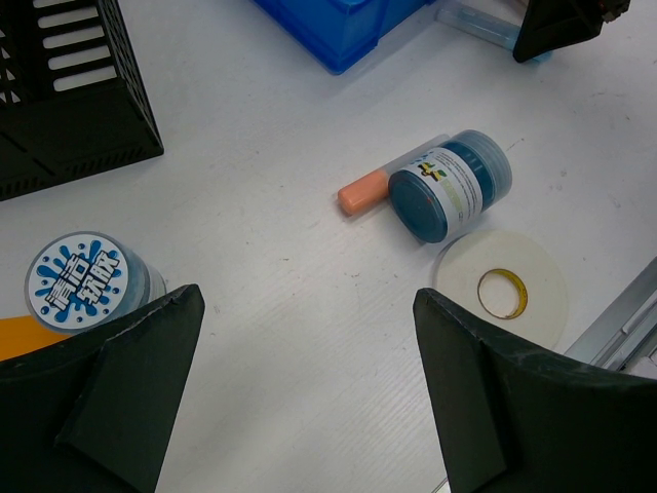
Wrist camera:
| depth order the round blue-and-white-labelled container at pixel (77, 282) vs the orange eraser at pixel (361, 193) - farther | orange eraser |
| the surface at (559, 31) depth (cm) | 35.2 |
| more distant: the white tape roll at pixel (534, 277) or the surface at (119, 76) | white tape roll at pixel (534, 277) |
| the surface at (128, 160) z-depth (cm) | 33.3 |
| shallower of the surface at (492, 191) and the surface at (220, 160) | surface at (492, 191) |
